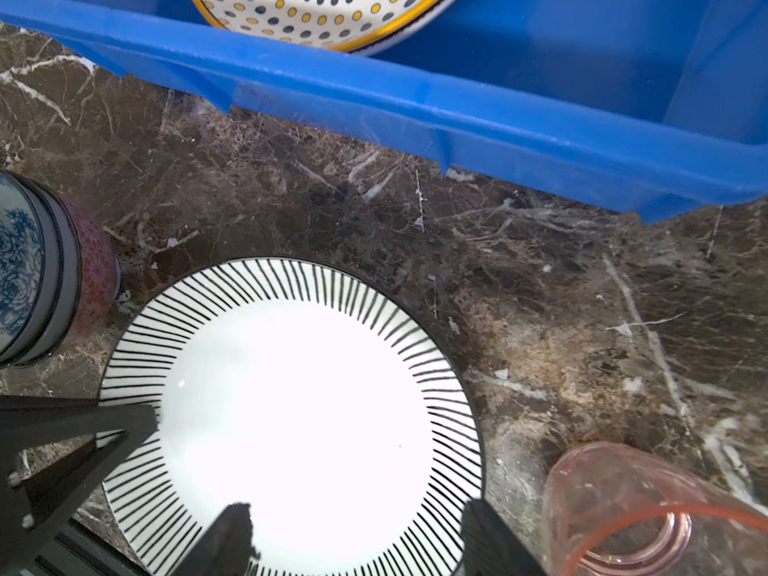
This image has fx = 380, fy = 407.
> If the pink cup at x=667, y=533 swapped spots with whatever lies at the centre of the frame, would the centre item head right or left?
right
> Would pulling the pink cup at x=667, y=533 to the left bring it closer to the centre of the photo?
yes
